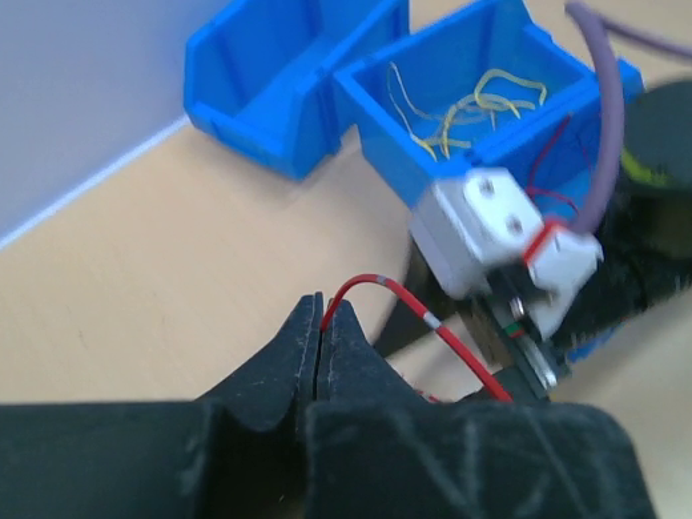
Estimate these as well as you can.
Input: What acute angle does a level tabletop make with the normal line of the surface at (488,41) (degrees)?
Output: 2 degrees
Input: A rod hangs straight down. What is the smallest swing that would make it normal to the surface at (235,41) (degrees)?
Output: 87 degrees
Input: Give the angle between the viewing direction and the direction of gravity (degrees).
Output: 30 degrees
